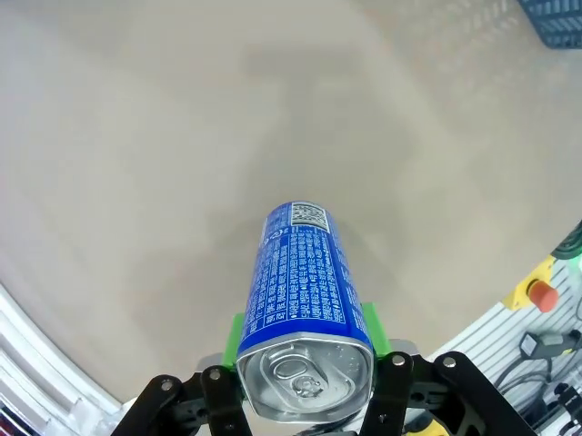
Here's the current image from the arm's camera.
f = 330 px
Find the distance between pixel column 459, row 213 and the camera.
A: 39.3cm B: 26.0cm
B: 26.0cm

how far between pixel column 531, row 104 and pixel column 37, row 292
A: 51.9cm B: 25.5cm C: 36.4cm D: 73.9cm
A: 51.9cm

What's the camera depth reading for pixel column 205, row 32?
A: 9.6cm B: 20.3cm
B: 20.3cm

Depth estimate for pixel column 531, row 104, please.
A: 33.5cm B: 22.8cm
B: 22.8cm

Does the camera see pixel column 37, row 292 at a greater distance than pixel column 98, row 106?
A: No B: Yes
B: Yes

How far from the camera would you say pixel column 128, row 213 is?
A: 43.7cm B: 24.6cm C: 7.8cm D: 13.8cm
B: 24.6cm

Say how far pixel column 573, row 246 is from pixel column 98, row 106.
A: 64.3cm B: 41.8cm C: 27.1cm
A: 64.3cm

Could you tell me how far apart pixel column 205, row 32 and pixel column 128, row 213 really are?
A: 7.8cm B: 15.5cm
B: 15.5cm

